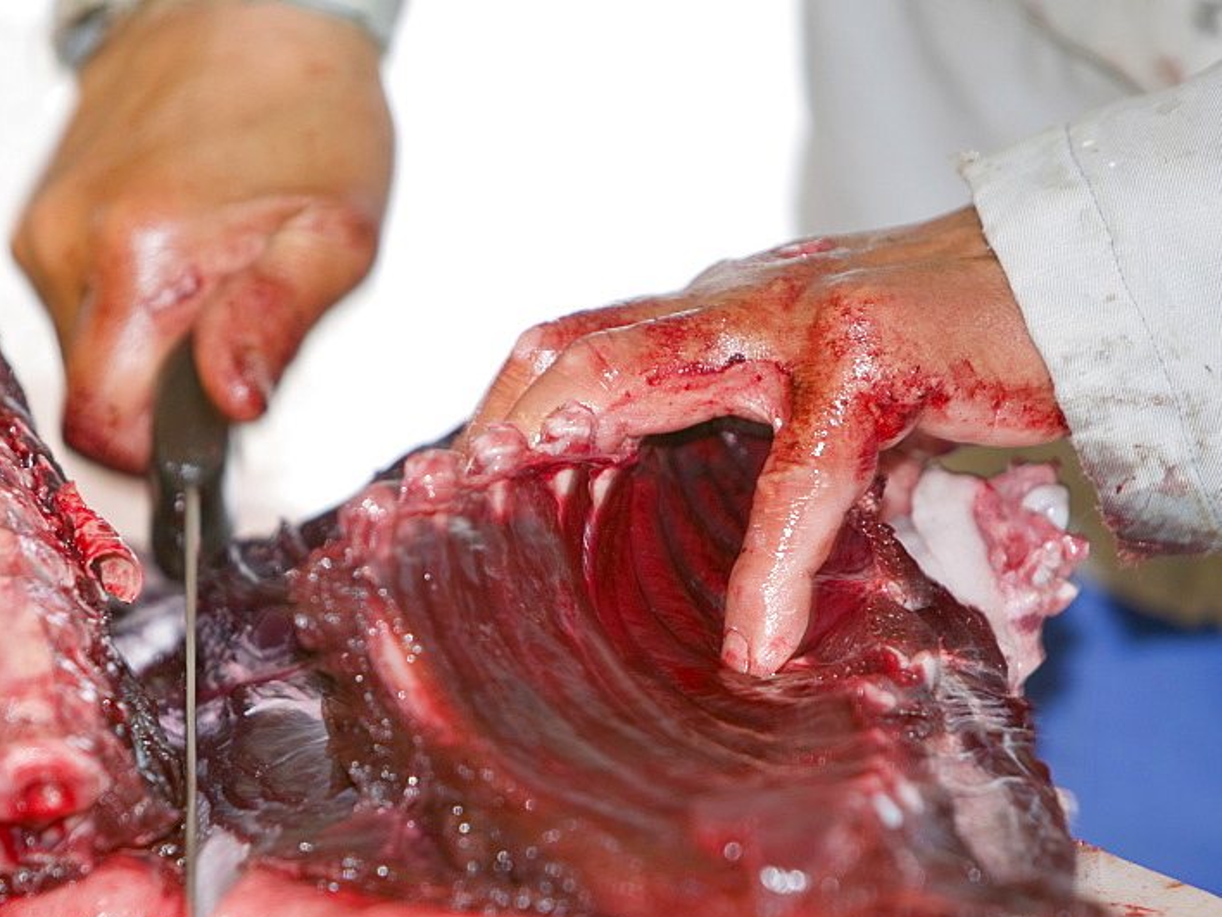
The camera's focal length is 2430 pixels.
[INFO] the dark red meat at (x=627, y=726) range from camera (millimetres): 712
